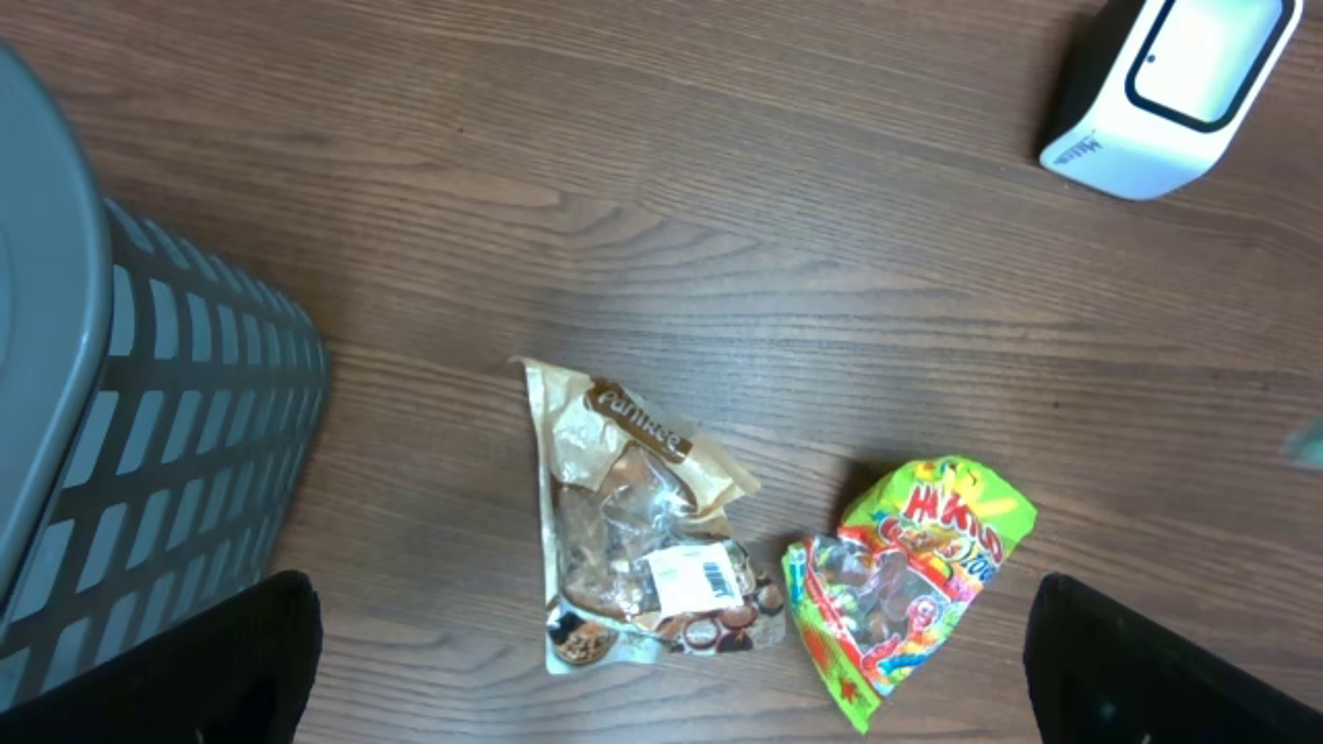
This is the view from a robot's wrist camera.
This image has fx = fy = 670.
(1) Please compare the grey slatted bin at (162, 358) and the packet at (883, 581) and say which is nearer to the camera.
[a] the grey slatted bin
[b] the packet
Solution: a
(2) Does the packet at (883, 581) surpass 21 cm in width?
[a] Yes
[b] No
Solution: b
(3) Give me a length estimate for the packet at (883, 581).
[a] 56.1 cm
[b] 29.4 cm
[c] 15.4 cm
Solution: c
